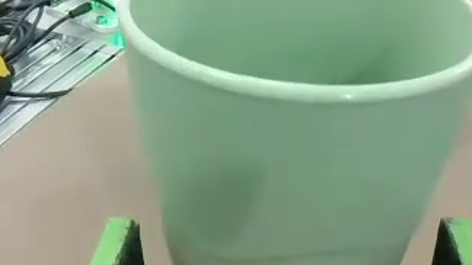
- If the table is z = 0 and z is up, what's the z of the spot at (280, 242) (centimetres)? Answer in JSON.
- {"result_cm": 12.0}
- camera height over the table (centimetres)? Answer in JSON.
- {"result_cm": 20.4}
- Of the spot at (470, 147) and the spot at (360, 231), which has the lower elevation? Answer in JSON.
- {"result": "spot at (470, 147)"}
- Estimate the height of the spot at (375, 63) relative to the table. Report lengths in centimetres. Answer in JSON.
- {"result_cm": 12.9}
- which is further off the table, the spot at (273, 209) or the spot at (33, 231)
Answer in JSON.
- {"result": "spot at (273, 209)"}
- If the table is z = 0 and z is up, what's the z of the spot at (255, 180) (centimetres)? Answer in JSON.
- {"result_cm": 13.8}
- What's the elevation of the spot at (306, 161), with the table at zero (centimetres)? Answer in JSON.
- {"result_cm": 14.4}
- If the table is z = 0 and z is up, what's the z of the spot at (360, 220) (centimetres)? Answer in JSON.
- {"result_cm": 12.6}
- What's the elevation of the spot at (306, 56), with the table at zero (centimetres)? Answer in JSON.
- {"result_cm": 12.6}
